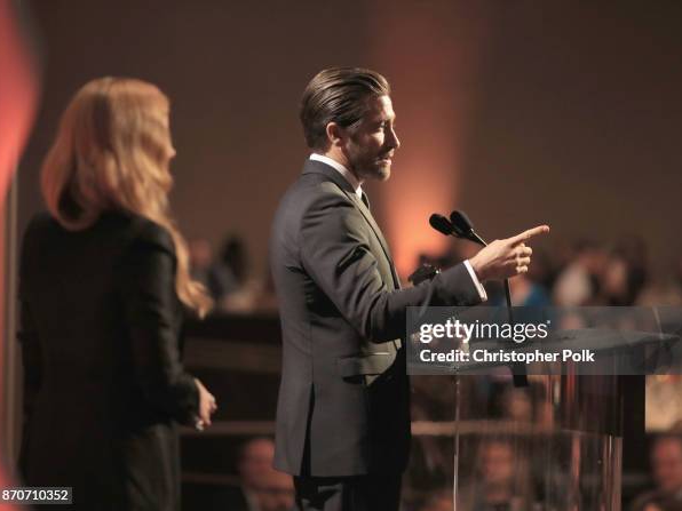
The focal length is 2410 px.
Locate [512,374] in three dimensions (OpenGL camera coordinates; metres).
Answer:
(0.38, -0.26, -5.28)

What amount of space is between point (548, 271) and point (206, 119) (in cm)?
478

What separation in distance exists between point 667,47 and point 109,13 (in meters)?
4.66

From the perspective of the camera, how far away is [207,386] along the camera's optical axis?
12.5 meters

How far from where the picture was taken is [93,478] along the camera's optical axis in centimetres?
541

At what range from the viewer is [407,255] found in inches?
602

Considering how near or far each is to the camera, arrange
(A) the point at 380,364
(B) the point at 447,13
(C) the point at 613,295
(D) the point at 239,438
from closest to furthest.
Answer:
1. (A) the point at 380,364
2. (D) the point at 239,438
3. (C) the point at 613,295
4. (B) the point at 447,13

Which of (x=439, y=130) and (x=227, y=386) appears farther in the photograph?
(x=439, y=130)

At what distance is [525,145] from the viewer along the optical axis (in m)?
20.0

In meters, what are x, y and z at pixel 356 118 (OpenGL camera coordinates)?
(0.03, 0.30, -5.22)

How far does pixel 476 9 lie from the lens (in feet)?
67.1

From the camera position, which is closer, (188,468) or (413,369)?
(413,369)

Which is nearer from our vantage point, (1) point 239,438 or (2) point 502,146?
(1) point 239,438

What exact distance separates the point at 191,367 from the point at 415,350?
7.32m

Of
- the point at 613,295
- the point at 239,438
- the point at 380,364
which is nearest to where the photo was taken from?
the point at 380,364

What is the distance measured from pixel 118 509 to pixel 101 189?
731 mm

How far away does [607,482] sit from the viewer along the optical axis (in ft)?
17.4

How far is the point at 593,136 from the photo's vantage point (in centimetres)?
2004

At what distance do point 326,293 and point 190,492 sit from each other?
715 cm

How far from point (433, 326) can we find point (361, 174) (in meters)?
0.39

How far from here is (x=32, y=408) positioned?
5544 mm

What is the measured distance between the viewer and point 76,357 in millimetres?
5321

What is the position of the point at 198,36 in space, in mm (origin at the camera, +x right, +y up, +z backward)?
(-1138, 1755, -19220)
